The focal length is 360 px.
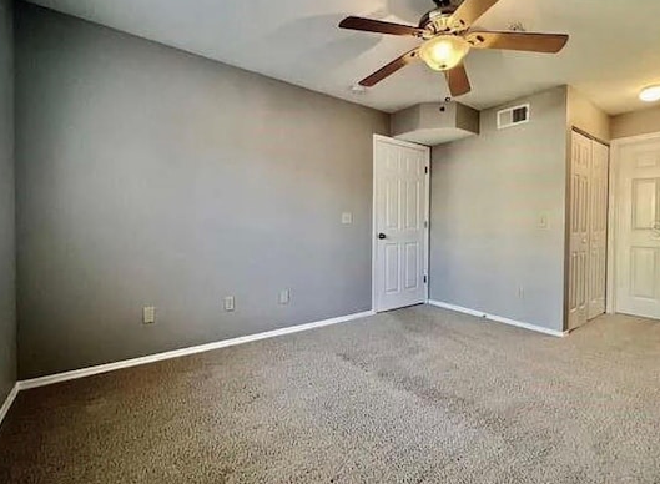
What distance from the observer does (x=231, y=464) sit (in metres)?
1.75

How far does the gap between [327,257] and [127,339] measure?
1915mm

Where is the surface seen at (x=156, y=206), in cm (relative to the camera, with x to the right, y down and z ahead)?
(-135, -29, 293)

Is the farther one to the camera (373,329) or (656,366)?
(373,329)

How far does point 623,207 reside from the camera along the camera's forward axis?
4.04 m

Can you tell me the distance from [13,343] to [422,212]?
4038 millimetres

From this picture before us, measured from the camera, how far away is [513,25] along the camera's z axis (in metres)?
2.27

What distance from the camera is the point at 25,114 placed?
2441 millimetres

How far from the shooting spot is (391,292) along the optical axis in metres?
4.47

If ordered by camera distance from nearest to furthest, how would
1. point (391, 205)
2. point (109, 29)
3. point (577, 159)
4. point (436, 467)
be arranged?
point (436, 467), point (109, 29), point (577, 159), point (391, 205)

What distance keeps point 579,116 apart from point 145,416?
444 cm

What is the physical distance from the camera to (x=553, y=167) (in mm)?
3392

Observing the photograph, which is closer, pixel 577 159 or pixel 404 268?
pixel 577 159

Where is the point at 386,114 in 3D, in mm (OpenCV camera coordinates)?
(702, -1586, 4333)

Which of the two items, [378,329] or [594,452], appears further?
[378,329]

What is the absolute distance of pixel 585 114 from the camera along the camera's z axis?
357 centimetres

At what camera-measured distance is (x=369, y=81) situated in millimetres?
2447

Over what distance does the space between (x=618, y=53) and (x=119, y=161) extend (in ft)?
12.8

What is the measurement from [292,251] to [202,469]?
218cm

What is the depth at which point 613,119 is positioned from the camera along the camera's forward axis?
4017 mm

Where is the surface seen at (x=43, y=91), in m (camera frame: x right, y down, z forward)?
(-1.89, -1.01, 2.49)

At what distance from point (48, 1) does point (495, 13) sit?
287 cm

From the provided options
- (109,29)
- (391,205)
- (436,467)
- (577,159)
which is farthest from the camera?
(391,205)
